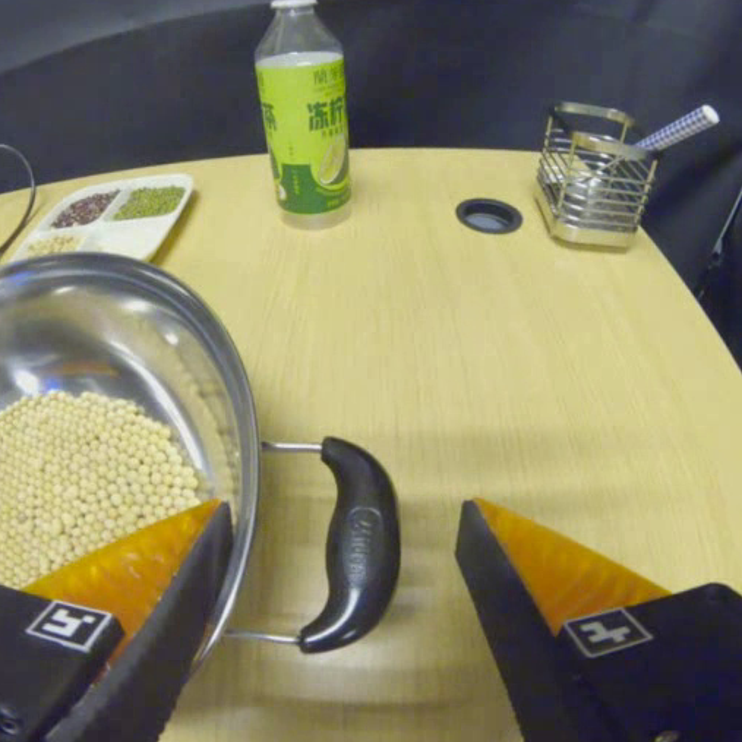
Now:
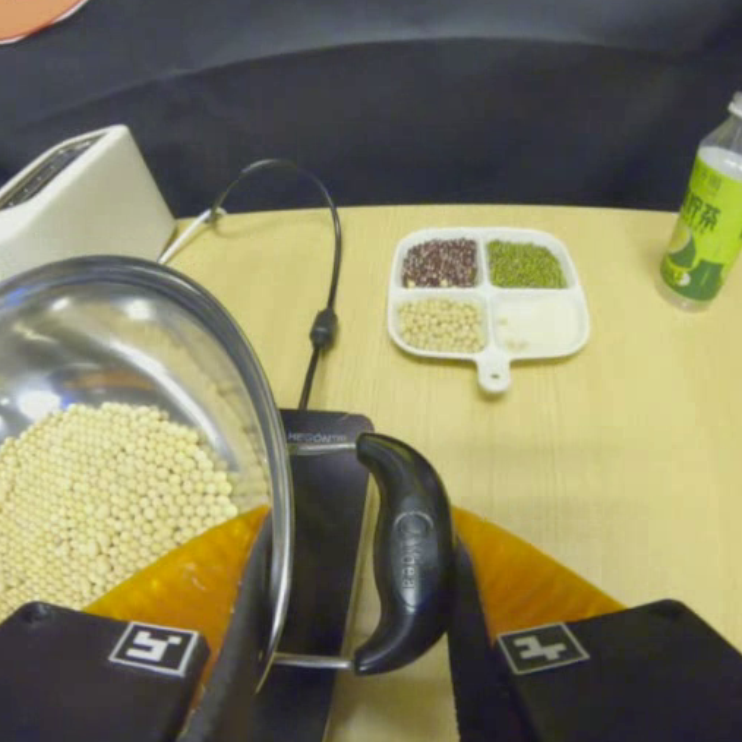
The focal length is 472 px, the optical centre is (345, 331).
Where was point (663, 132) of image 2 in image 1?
[386, 73]
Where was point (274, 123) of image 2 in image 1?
[32, 117]
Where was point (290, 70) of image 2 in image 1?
[40, 72]
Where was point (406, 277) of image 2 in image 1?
[52, 223]
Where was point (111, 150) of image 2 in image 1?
out of view
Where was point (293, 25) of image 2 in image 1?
[41, 34]
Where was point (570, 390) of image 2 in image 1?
hidden
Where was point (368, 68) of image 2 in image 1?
[95, 60]
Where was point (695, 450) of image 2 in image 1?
hidden
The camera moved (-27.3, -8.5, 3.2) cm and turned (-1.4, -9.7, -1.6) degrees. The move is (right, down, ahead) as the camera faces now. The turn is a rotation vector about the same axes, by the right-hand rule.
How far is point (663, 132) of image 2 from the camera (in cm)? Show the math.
Same point in image 1: (386, 73)
Lens distortion: too large to triangulate
Depth by eye ≈ 47.0 cm
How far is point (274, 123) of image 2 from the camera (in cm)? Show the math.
Same point in image 1: (32, 117)
Lens distortion: too large to triangulate
Depth by eye ≈ 55.1 cm
